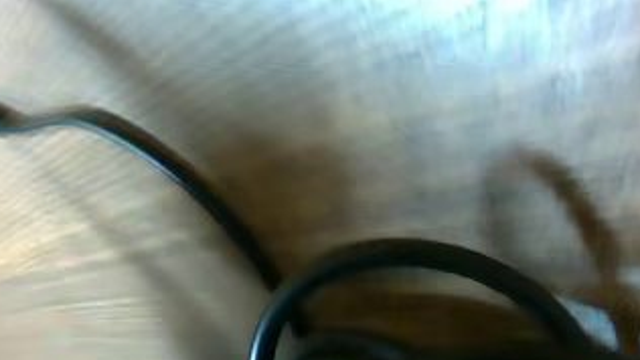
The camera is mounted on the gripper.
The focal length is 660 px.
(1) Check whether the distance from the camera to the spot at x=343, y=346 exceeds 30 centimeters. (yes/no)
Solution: no
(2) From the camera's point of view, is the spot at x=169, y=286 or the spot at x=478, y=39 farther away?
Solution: the spot at x=169, y=286
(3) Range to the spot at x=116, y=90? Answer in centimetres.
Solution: 14.0 centimeters
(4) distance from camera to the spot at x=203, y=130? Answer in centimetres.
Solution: 12.5 centimeters
